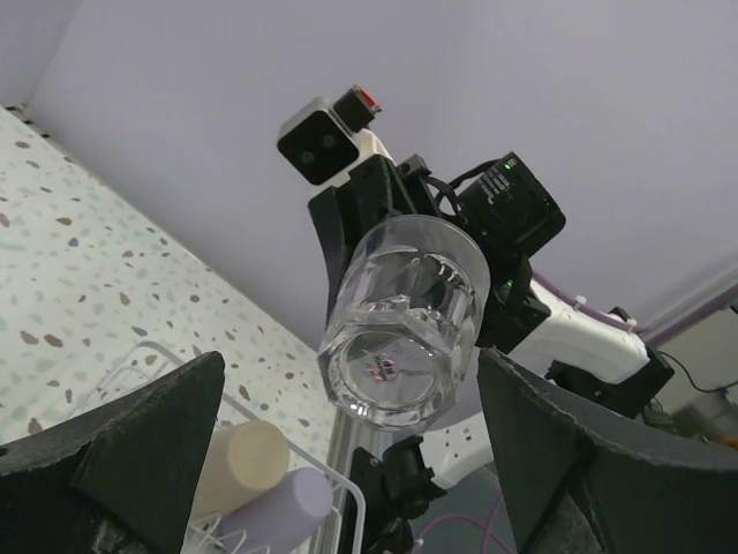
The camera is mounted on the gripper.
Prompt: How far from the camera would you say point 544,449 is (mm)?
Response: 92 mm

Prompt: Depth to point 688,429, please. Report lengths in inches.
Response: 102.9 in

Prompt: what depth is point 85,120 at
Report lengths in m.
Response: 0.739 m

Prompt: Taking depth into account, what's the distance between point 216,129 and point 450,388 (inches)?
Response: 27.7 in

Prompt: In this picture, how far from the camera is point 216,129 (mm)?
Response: 725 mm

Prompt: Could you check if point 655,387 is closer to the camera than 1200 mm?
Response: yes

